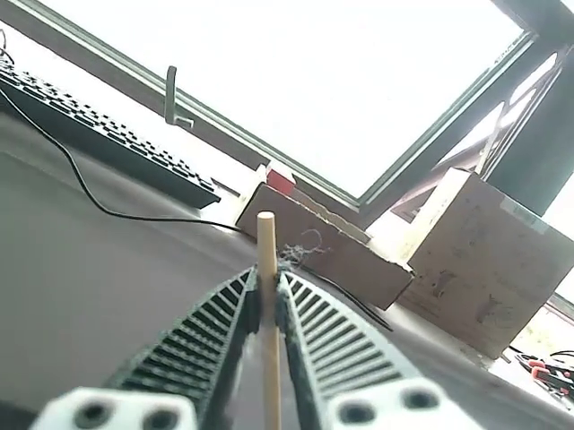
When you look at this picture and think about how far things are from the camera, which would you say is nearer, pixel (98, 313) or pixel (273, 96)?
pixel (98, 313)
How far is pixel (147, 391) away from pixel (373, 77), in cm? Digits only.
70.1
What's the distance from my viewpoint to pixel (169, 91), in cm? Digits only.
65.7
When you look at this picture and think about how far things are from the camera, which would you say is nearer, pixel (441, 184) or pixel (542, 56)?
pixel (441, 184)
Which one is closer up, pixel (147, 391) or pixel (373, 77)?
pixel (147, 391)
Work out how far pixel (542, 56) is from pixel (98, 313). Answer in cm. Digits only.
72.5
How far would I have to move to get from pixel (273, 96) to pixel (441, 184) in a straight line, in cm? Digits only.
33.8
